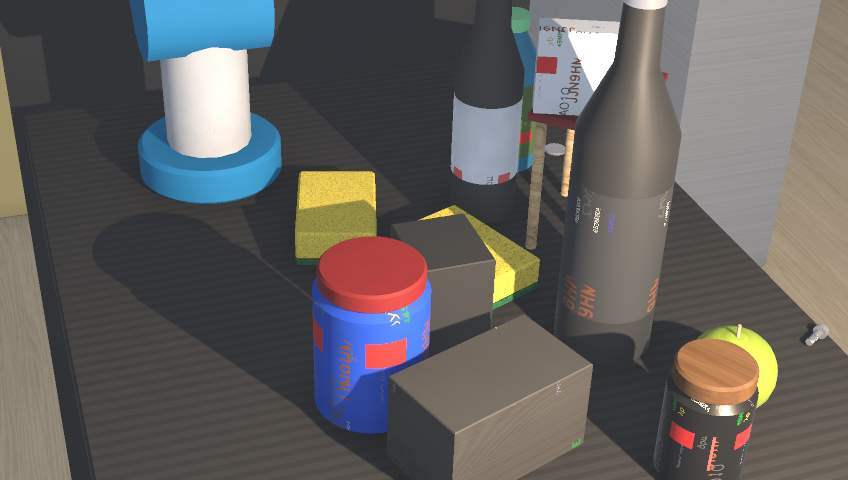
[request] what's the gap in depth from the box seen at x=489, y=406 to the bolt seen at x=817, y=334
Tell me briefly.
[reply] I'd say 0.183 m.
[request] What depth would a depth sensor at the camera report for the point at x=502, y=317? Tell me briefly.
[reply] I'd estimate 1.043 m.
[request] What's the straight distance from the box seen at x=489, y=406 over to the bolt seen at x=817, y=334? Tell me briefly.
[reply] That's roughly 0.328 m.
